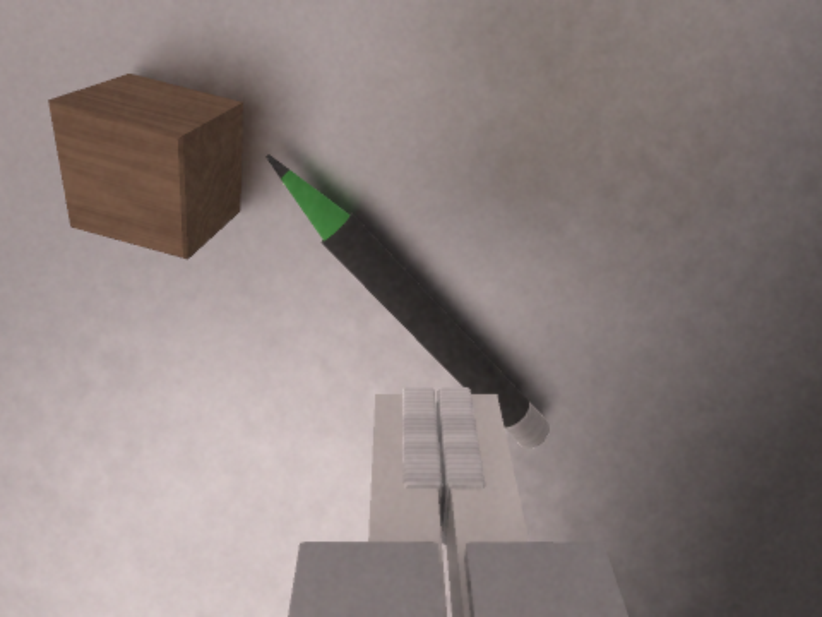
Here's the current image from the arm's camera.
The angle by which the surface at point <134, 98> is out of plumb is 0 degrees.
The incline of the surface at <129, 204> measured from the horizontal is 0 degrees.
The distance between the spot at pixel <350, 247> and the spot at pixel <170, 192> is 5.2 centimetres.
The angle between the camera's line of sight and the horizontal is 55 degrees.
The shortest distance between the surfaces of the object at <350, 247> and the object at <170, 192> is 1.0 centimetres.
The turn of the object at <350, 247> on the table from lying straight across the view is 48 degrees.
